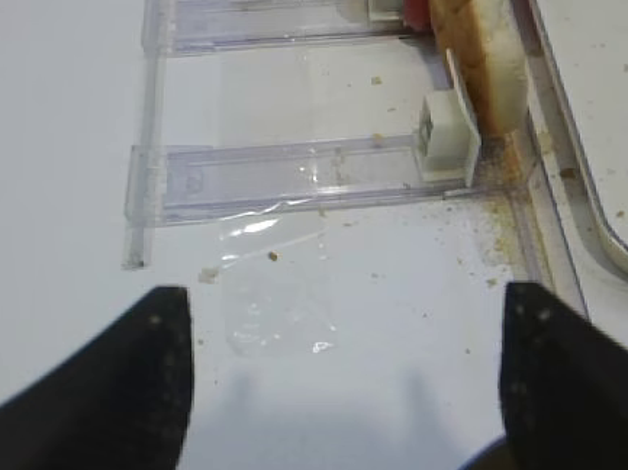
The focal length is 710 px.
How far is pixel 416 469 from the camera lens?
26.5cm

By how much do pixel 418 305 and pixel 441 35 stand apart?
0.12 m

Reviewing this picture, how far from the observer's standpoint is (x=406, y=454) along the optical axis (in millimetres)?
268

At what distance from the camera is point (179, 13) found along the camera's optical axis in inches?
15.00

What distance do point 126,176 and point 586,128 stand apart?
217 millimetres

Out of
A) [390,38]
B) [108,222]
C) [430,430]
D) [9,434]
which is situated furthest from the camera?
[390,38]

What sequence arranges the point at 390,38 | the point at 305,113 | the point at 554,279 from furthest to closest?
the point at 390,38 → the point at 305,113 → the point at 554,279

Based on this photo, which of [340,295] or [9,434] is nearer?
[9,434]

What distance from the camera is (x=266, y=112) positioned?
346 mm

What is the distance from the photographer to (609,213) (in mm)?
309

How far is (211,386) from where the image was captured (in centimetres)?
28.3

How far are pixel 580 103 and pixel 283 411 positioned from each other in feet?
0.66

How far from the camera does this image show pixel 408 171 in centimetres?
32.6

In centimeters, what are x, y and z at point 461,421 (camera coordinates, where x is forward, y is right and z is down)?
(27.3, 5.6, 6.9)

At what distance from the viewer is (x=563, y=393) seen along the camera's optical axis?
93 mm

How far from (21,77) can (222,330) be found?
0.18 meters

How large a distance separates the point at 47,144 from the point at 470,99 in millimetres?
199

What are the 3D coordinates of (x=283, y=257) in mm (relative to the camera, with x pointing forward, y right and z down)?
(308, -13, 10)

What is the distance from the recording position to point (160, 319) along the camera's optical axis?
0.10 metres

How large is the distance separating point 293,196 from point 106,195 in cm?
8.5

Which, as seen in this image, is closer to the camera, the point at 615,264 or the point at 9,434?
the point at 9,434

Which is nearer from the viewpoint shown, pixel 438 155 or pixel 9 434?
pixel 9 434

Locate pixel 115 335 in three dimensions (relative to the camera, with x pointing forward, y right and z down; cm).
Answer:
(10.0, -2.7, 1.4)
